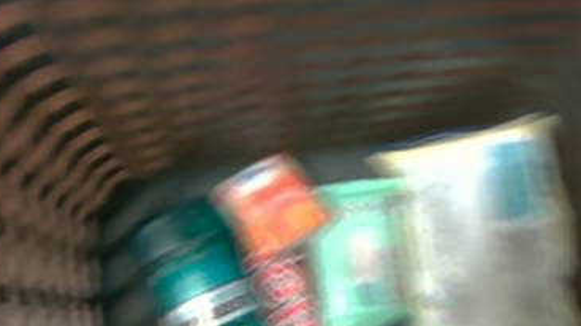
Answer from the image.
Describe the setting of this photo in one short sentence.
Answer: Several packaged items are inside a dark container with slotted, brownish walls.
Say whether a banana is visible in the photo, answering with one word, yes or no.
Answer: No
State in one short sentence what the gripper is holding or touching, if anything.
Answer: No gripper is visible in the photo, so nothing can be seen being held or touched.
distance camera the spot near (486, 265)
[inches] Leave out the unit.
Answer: 15.4
